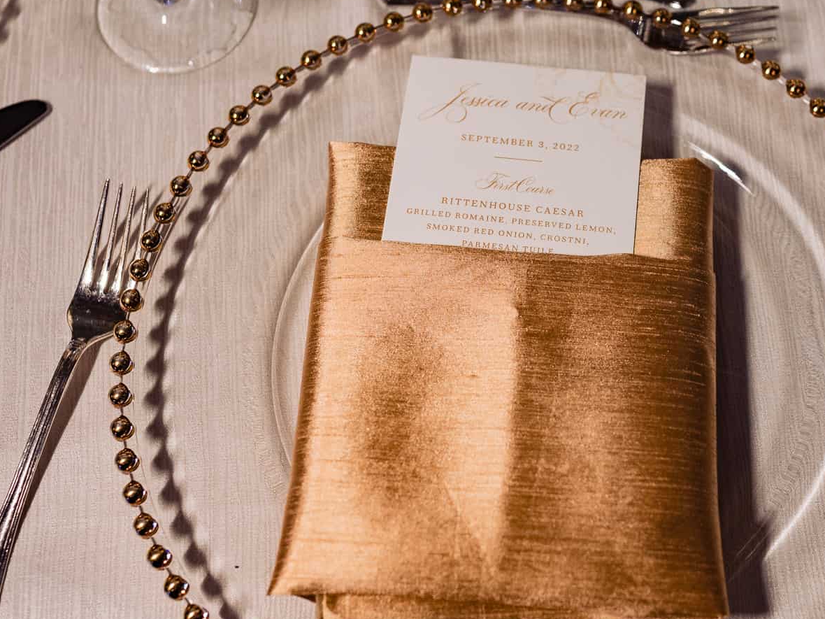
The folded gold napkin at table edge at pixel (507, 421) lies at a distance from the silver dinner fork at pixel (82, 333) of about 18.6 centimetres.
